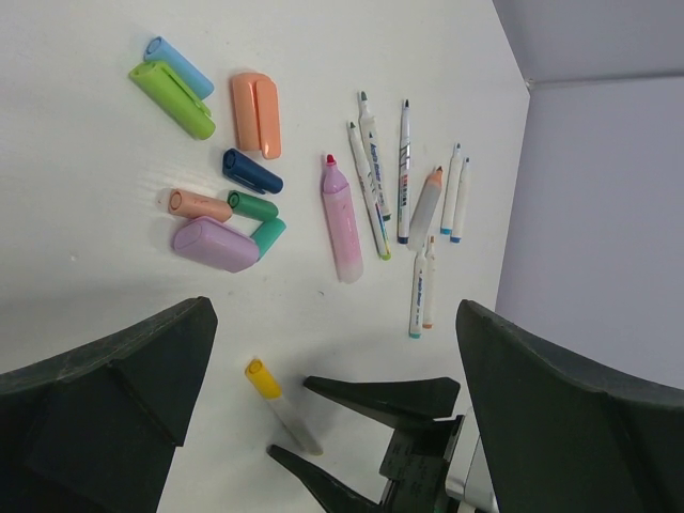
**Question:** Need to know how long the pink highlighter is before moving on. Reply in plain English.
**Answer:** I'd say 102 millimetres.

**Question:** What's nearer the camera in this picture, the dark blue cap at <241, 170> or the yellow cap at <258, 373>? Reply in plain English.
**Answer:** The dark blue cap, by the look of it.

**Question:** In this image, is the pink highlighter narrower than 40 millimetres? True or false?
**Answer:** true

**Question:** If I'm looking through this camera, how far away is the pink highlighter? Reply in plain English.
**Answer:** Roughly 297 millimetres from the viewpoint.

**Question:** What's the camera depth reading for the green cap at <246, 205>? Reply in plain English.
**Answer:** The green cap at <246, 205> sits about 232 millimetres away.

